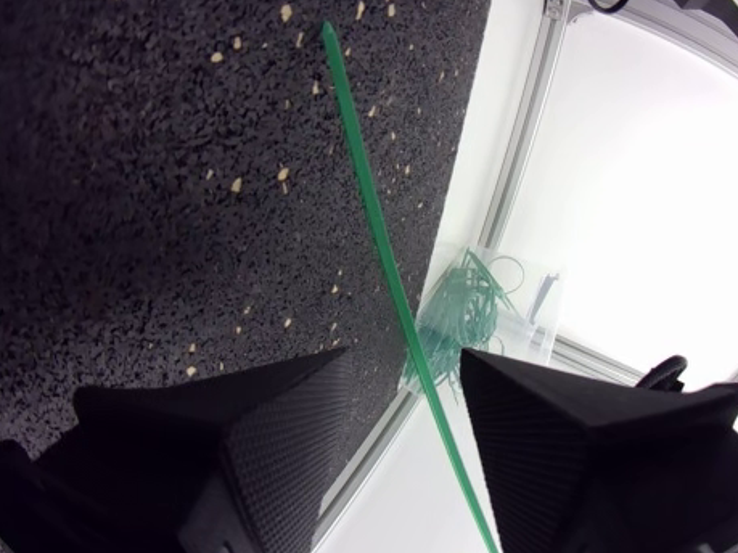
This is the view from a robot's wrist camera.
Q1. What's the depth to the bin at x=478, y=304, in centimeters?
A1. 47.2 centimeters

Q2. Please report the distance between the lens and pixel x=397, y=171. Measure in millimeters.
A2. 208 millimeters

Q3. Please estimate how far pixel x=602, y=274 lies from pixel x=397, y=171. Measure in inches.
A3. 24.9 inches

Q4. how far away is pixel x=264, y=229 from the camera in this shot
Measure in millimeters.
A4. 131 millimeters

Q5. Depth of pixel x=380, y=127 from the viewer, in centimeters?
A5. 16.8 centimeters

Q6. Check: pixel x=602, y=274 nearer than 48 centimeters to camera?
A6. no

